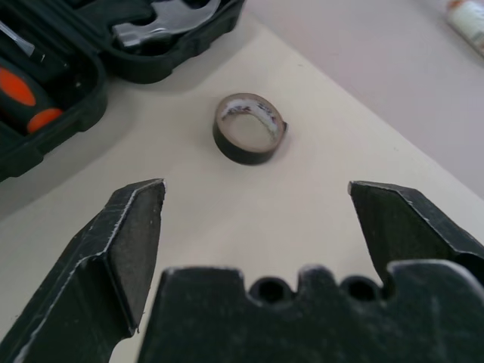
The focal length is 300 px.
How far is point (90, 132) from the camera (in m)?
0.200
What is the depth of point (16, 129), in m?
0.170
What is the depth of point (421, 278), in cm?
4.9
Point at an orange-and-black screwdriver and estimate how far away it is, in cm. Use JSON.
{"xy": [27, 106], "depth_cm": 17.3}
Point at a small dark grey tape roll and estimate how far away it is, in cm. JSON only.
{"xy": [240, 103], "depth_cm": 22.8}
